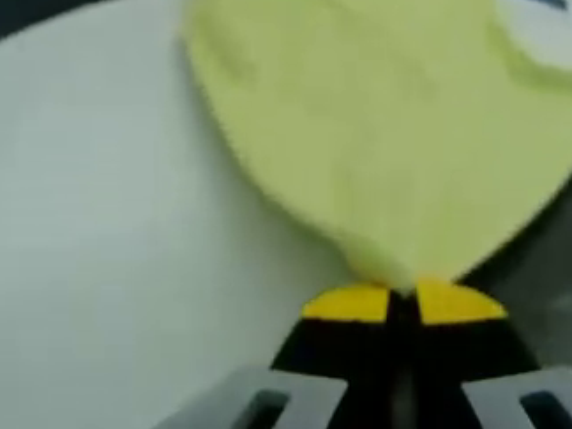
How much distance lies between point (315, 41) and point (567, 37), point to point? Measure in inches. No need to be exact. Answer in JSON.
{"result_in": 18}
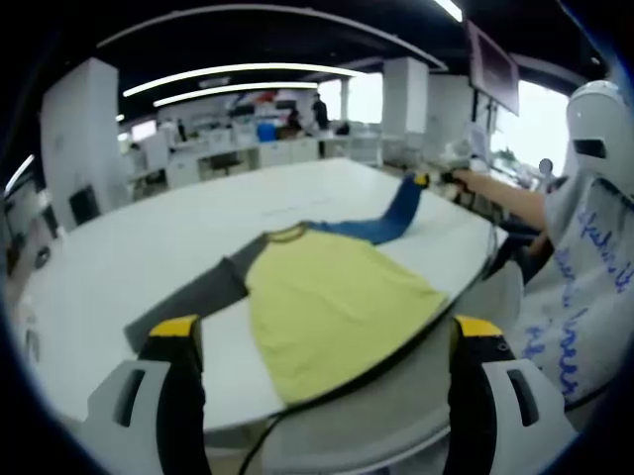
How much distance lies between point (195, 252) and point (350, 209), point to point? Measure in inches. No need to be exact. Answer in JSON.
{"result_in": 21}
